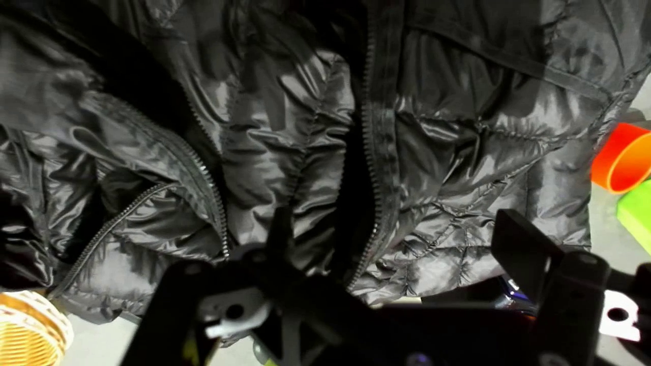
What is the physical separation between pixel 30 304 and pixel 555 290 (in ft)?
1.461

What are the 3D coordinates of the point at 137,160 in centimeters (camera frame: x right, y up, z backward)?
(-10.7, 1.3, -21.0)

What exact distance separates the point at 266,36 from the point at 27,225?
0.289 m

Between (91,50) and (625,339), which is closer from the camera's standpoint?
(625,339)

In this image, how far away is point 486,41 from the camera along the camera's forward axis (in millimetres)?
200

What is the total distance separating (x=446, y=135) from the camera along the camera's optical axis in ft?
0.733

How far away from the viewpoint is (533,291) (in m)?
0.132

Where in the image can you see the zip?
(376, 168)

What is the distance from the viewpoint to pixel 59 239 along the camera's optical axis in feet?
1.042

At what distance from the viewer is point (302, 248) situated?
0.260 m

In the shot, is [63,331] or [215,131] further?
[63,331]

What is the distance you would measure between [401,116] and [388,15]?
5.3cm

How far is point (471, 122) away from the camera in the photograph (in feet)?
0.714

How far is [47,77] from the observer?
178mm

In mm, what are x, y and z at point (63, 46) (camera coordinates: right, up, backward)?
(-120, 62, -170)

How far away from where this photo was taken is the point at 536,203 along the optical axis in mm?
327

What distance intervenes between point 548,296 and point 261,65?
17.0 centimetres

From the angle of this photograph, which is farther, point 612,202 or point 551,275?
point 612,202
